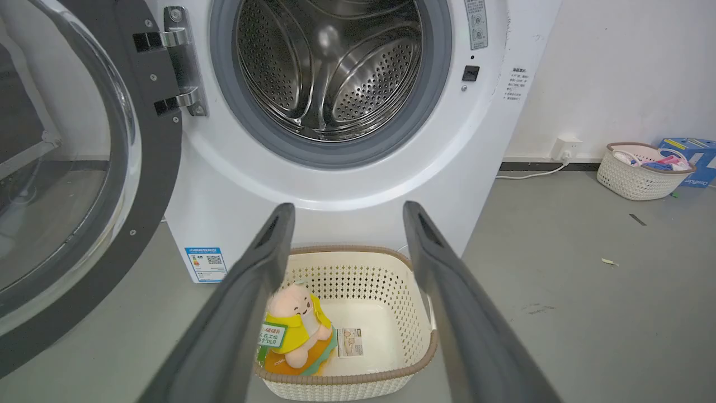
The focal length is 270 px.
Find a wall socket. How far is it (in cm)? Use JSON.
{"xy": [568, 143], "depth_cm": 105.6}
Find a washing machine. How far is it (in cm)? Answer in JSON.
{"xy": [199, 111], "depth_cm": 40.0}
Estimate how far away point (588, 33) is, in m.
0.85
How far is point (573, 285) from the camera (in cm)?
68.3
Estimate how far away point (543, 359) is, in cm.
52.9
